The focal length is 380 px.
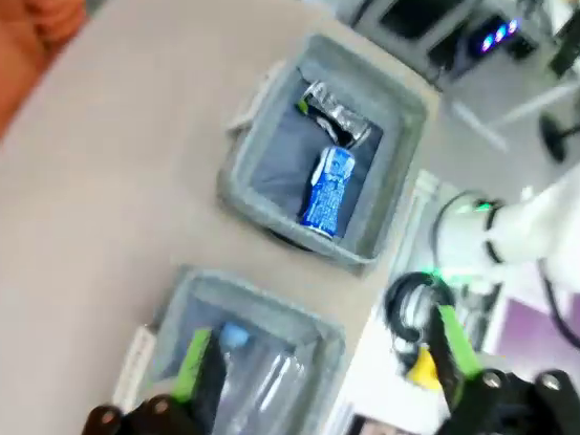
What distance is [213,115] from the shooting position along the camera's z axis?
20.45 inches

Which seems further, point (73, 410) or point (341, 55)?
point (341, 55)

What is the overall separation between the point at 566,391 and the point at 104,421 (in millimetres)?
126

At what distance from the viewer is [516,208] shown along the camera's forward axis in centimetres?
59.4

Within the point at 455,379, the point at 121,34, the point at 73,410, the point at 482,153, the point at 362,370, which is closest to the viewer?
the point at 455,379

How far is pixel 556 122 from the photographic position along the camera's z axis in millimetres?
2211

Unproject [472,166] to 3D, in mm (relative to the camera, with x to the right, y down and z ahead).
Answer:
(945, -272, 1815)

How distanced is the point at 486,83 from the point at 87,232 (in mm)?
2274

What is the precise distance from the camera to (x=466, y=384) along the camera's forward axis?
0.09 meters

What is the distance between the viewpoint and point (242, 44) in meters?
0.56

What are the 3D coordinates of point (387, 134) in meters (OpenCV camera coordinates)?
(0.160, -0.137, 0.605)

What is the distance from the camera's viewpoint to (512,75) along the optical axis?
6.923ft

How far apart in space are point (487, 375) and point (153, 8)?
2.053ft

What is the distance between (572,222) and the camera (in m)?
0.45

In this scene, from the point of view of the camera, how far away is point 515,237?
1.891 feet

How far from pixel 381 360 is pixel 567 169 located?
2.36m

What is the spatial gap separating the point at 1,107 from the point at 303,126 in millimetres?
444

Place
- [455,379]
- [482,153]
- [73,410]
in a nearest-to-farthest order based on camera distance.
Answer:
[455,379] → [73,410] → [482,153]

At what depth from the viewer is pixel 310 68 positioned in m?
0.57

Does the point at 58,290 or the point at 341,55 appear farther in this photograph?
the point at 341,55

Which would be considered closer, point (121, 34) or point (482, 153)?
point (121, 34)

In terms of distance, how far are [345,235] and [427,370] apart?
0.35 meters

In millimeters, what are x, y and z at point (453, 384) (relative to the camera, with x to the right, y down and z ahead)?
(49, 51, 101)
